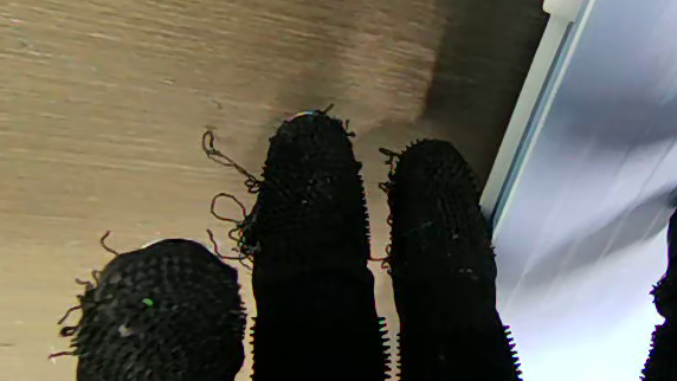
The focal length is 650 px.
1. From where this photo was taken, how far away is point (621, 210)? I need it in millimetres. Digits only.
124
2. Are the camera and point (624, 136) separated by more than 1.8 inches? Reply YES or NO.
YES
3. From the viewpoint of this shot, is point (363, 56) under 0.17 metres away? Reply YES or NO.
YES
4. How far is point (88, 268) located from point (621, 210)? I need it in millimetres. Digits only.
132
